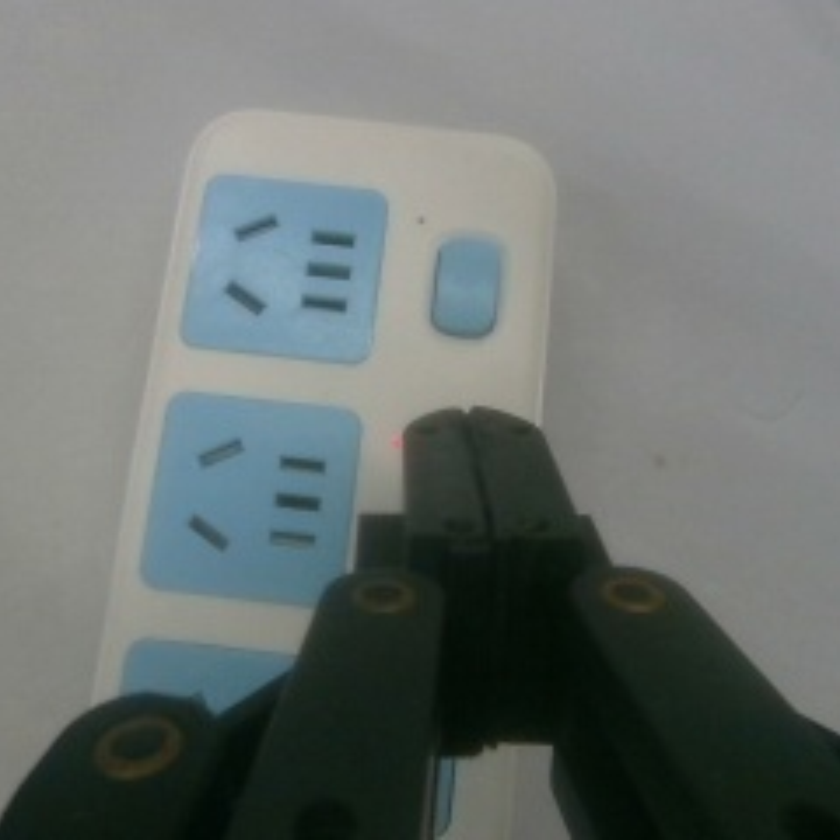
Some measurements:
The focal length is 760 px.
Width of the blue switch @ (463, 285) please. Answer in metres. 0.011 m.
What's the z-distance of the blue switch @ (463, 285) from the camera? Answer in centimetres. 13.8 cm.
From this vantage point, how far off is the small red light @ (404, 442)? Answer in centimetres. 10.0 cm.
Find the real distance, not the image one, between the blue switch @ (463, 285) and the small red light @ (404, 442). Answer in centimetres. 4.8 cm.
